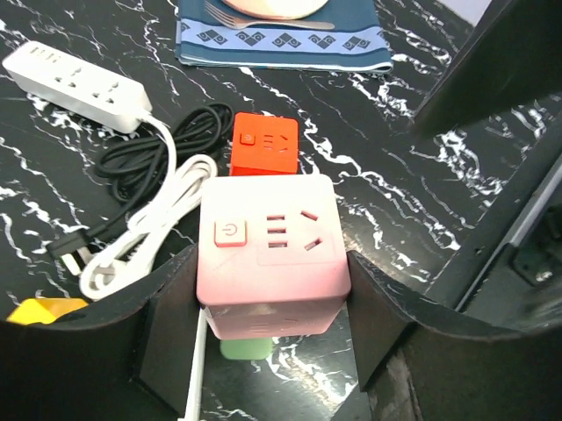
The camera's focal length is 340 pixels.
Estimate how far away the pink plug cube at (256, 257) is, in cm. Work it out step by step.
Actual size ≈ 5.7 cm
Edge pixels: (198, 259), (345, 254)
Size in the image = √((345 - 198)² + (259 - 254)²) = 147 px
Depth = focal length · actual size / size in the image = 340 · 5.7 / 147 = 13.2 cm
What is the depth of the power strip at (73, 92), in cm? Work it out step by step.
Actual size ≈ 5.6 cm
Edge pixels: (67, 109), (86, 62)
Size in the image = √((86 - 67)² + (109 - 62)²) = 51 px
Depth = focal length · actual size / size in the image = 340 · 5.6 / 51 = 37.3 cm
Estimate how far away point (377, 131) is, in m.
0.45
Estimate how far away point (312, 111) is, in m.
0.45
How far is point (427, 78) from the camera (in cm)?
51.0
